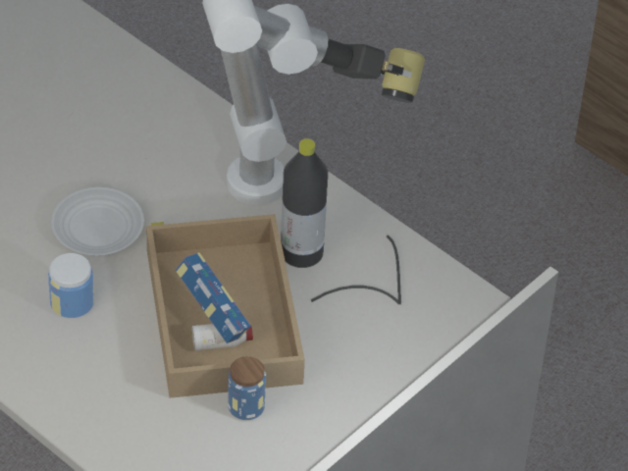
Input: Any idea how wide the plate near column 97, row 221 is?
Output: 0.6 ft wide.
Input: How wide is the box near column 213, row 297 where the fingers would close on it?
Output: Around 0.2 ft across.
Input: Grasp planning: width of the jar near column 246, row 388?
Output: roughly 0.2 ft
